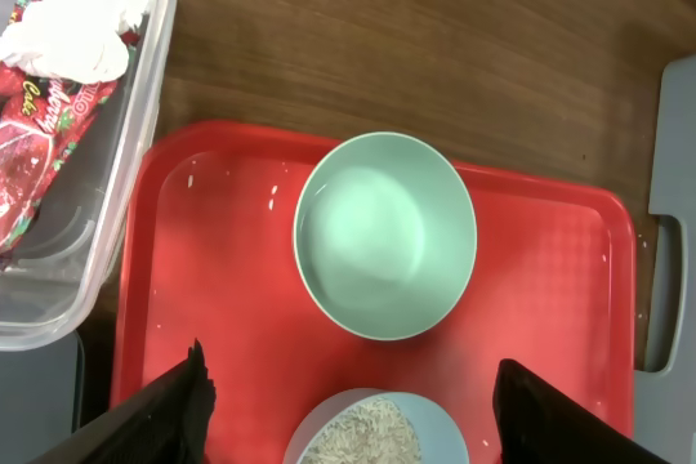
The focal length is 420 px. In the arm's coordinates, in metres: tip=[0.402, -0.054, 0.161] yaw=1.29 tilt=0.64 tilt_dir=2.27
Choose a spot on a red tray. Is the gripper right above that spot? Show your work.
Red tray: pixel (214, 290)
Going straight down, the gripper lands at: (243, 305)
Error right in the picture ≈ -0.016 m
Error up in the picture ≈ 0.009 m
Picture right, in the arm's axes = (cos(yaw), sin(yaw)) = (cos(1.29), sin(1.29)) = (0.277, 0.961)
Picture up, in the arm's axes = (-sin(yaw), cos(yaw)) = (-0.961, 0.277)
Move = error right × picture right + error up × picture up = -0.016 × (0.277, 0.961) + 0.009 × (-0.961, 0.277) = (-0.013, -0.013) m
Target = tip + move = (0.402, -0.054) + (-0.013, -0.013) = (0.389, -0.067) m
Length of the move = √((-0.013)² + (-0.013)²) = 0.018 m
Lined up (within 0.02 m)? 0.018 < 0.02, so yes
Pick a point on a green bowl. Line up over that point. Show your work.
Green bowl: pixel (386, 219)
Going straight down, the gripper lands at: (243, 305)
Error right in the picture ≈ 0.096 m
Error up in the picture ≈ 0.056 m
Picture right, in the arm's axes = (cos(yaw), sin(yaw)) = (cos(1.29), sin(1.29)) = (0.277, 0.961)
Picture up, in the arm's axes = (-sin(yaw), cos(yaw)) = (-0.961, 0.277)
Move = error right × picture right + error up × picture up = 0.096 × (0.277, 0.961) + 0.056 × (-0.961, 0.277) = (-0.027, 0.108) m
Target = tip + move = (0.402, -0.054) + (-0.027, 0.108) = (0.375, 0.054) m
Length of the move = √((-0.027)² + 0.108²) = 0.111 m
Already lined up (within 0.02 m)? 0.111 ≥ 0.02, so no
